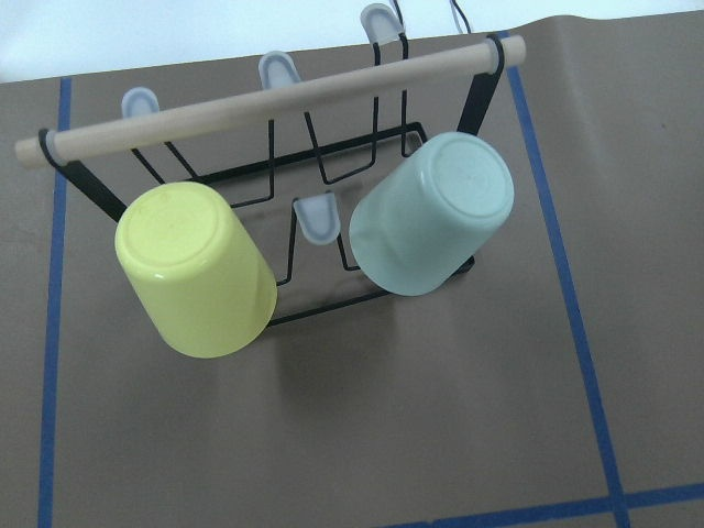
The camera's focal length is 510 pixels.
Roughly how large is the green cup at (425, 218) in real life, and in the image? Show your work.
True span ~ 9.5 cm
Opposite edges: (367, 274), (497, 151)
Span in pixels = sqrt((497 - 367)**2 + (274 - 151)**2) = 179 px
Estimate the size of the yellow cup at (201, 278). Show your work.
True span ~ 9.5 cm
Opposite edges: (148, 190), (243, 348)
Span in pixels = sqrt((243 - 148)**2 + (348 - 190)**2) = 184 px
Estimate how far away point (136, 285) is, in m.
0.238
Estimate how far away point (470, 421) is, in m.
0.382
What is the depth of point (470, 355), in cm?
39.5
